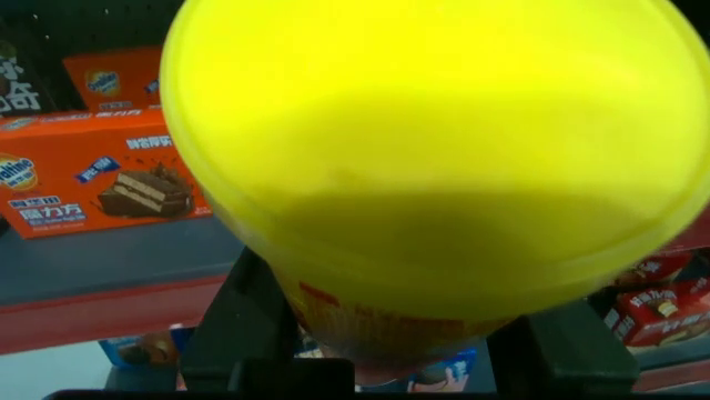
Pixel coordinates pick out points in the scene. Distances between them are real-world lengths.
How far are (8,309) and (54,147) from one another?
0.401 ft

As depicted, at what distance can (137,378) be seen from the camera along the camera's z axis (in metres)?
0.57

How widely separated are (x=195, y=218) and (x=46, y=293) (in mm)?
119

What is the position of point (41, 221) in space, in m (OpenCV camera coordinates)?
(-0.264, 0.009, 0.300)

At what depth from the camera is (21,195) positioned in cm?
28.2

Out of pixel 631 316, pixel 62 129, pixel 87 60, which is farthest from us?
pixel 631 316

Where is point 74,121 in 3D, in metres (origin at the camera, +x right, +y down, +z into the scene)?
(-0.209, -0.067, 0.266)

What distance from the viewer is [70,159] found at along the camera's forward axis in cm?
27.2

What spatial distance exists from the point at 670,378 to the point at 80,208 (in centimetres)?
91.9

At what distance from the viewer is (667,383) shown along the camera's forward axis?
2.106ft

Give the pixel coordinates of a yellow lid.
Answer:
(433, 145)

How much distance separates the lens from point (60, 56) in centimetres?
40.1

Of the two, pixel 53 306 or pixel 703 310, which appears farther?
pixel 703 310

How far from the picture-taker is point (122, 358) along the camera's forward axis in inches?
22.20

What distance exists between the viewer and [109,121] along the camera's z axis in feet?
0.87

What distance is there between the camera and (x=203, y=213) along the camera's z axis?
32.5 centimetres

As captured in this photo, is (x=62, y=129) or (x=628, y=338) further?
(x=628, y=338)

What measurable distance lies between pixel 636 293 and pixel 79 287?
76.8 cm
